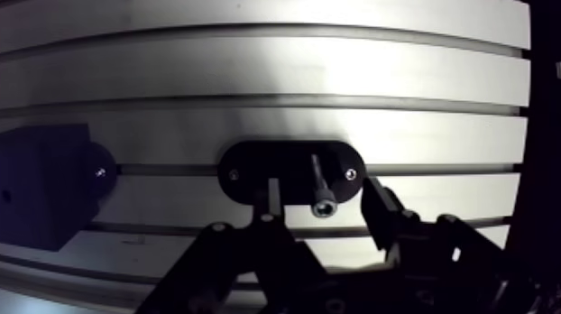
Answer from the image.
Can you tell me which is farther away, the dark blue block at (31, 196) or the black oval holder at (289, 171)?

The black oval holder

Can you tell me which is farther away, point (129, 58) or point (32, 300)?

Point (32, 300)

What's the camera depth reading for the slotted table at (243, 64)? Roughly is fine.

23 centimeters

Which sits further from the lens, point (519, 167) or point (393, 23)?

Point (519, 167)

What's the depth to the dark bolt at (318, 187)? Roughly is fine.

21 centimeters

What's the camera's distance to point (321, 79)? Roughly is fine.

23 centimeters

